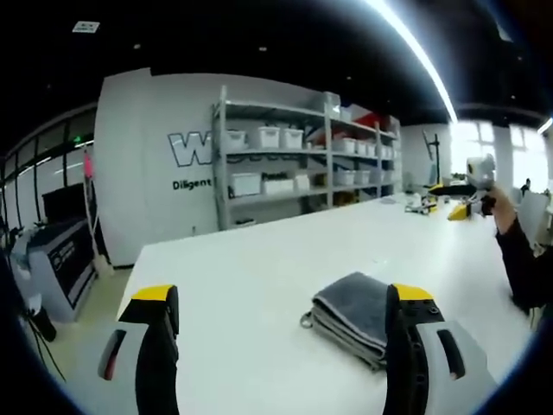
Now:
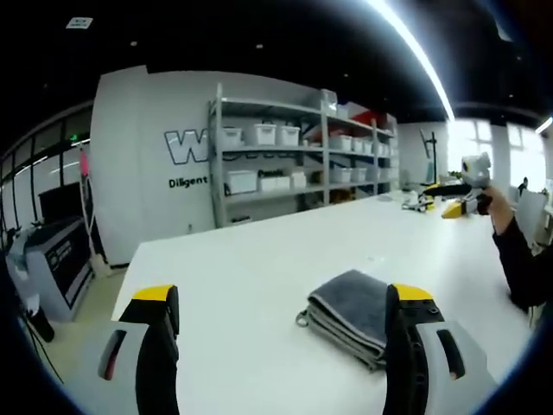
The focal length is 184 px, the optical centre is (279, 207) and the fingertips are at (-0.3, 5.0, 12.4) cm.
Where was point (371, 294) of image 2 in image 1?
[374, 296]
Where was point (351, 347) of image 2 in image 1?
[354, 348]
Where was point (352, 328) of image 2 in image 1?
[355, 330]
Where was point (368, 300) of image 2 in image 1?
[373, 303]
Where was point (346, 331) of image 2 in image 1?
[350, 332]
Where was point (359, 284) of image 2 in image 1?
[363, 286]
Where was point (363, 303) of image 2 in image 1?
[368, 305]
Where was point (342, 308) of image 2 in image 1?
[346, 310]
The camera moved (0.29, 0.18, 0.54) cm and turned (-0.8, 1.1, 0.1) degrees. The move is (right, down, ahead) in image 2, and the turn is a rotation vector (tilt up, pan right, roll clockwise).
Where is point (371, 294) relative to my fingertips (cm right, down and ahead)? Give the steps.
Same point in image 1: (374, 296)
Lens distortion: too large to triangulate
Estimated depth ≈ 28.1 cm
Right of the camera ≈ 16.9 cm
Down from the camera ≈ 16.1 cm
From the fingertips = (right, down, depth) − fingertips = (16.9, 16.1, 28.1) − (-0.3, 5.0, 12.4) = (17.2, 11.1, 15.7) cm
Between the fingers? no
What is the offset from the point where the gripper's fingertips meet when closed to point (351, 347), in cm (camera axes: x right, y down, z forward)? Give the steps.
Same point in image 1: (354, 348)
Lens distortion: too large to triangulate
Estimated depth ≈ 20.0 cm
Right of the camera ≈ 10.8 cm
Down from the camera ≈ 21.2 cm
From the fingertips = (right, down, depth) − fingertips = (10.8, 21.2, 20.0) − (-0.3, 5.0, 12.4) = (11.1, 16.2, 7.6) cm
Between the fingers? no
